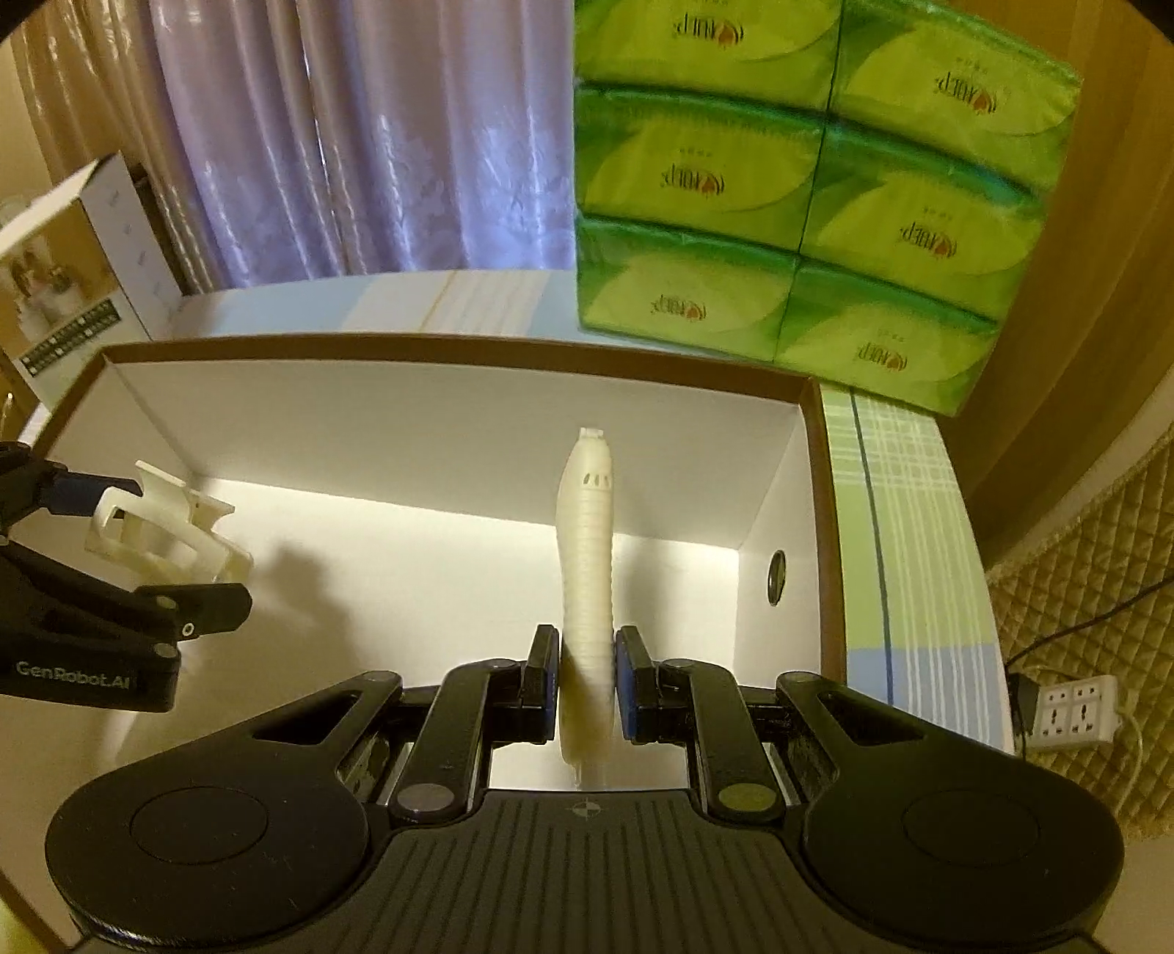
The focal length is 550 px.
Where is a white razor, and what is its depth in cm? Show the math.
Pixel: (585, 544)
Opposite edges: (563, 608), (613, 607)
Size in the image = sqrt((613 - 563)**2 + (608 - 607)**2) = 50 px
True size ~ 1.2 cm
Depth = focal length * true size / size in the image = 550 * 1.2 / 50 = 13.2 cm
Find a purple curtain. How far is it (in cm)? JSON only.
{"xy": [353, 133], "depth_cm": 92.9}
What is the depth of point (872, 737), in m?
0.07
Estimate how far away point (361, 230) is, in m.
1.12
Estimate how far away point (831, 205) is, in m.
0.23
